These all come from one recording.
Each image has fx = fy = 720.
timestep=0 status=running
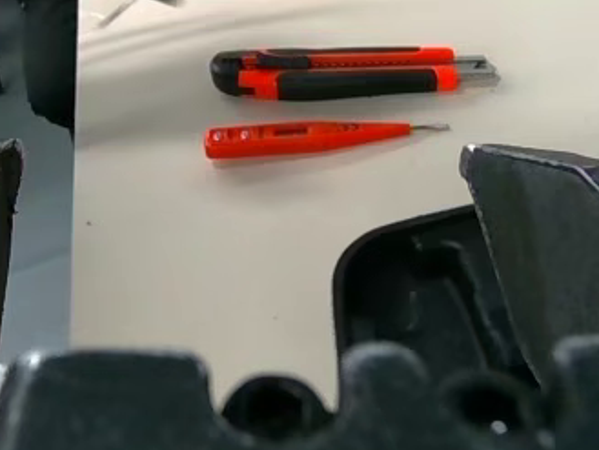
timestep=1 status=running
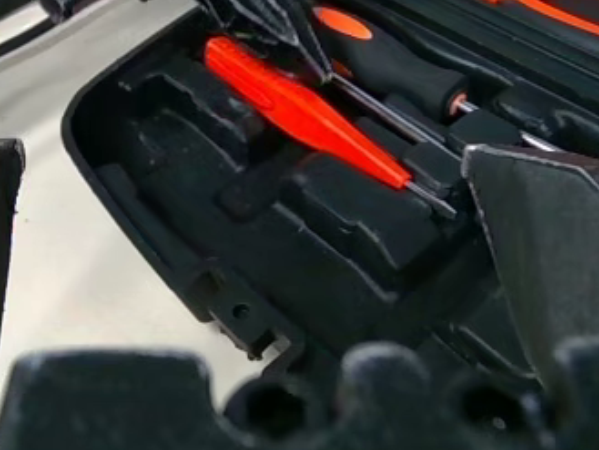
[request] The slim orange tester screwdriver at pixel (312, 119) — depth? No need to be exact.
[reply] 26 cm
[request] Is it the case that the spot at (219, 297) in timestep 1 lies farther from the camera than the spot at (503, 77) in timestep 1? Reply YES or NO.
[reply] NO
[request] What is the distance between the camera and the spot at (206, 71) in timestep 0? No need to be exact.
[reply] 43 cm
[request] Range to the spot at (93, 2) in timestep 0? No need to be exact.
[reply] 51 cm
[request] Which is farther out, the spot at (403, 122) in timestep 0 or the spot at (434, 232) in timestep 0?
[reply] the spot at (403, 122) in timestep 0
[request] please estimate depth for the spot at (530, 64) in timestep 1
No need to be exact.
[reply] 25 cm
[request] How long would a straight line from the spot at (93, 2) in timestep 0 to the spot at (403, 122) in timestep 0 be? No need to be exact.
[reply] 27 cm
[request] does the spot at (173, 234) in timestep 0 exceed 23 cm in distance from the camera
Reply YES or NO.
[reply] YES
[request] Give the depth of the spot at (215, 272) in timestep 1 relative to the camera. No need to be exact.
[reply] 22 cm
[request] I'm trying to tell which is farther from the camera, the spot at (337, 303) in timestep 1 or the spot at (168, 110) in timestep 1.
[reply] the spot at (168, 110) in timestep 1
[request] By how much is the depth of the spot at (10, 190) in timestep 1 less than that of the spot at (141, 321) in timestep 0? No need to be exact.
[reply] 21 cm
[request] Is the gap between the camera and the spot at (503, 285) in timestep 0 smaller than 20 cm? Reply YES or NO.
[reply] YES
